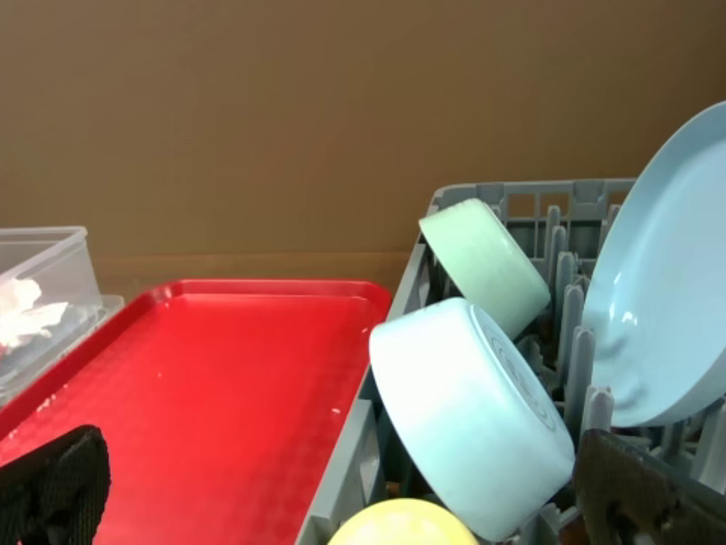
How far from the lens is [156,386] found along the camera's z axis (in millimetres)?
421

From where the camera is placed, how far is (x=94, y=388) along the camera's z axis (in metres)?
0.428

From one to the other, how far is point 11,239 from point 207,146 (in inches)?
10.11

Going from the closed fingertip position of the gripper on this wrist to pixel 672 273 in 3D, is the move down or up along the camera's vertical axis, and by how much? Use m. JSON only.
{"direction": "up", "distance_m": 0.034}

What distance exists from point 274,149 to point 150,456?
39.6 cm

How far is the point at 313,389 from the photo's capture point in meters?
0.398

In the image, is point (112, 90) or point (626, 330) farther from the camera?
point (112, 90)

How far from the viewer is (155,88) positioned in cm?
61.0

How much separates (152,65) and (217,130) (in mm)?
111

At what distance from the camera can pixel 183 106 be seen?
0.614m

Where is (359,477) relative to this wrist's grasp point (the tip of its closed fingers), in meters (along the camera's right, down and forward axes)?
(0.003, 0.053, 0.114)

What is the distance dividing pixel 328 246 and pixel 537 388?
0.437m

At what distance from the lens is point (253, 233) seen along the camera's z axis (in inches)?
26.48

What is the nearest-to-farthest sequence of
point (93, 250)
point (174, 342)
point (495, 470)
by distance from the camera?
point (495, 470) → point (174, 342) → point (93, 250)

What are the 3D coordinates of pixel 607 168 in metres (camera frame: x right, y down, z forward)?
(0.269, -0.115, 0.551)

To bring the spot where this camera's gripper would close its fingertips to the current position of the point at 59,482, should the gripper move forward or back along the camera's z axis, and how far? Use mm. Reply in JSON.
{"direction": "back", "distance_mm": 18}

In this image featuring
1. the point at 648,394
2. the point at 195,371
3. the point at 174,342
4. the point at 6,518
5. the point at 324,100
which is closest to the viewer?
the point at 6,518

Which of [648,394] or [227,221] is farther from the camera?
[227,221]

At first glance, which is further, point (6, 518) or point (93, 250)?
point (93, 250)

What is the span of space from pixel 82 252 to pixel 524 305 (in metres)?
0.452

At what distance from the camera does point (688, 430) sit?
0.980 feet

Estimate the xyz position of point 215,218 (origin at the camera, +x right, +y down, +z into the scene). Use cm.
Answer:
(-20.6, -7.5, 67.4)

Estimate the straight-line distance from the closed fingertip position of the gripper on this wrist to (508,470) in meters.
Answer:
0.130

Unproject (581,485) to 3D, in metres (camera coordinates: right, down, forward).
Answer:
(0.042, 0.041, 0.096)

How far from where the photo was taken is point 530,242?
0.532 m

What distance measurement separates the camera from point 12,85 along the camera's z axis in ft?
2.122

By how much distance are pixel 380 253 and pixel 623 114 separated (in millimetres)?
309
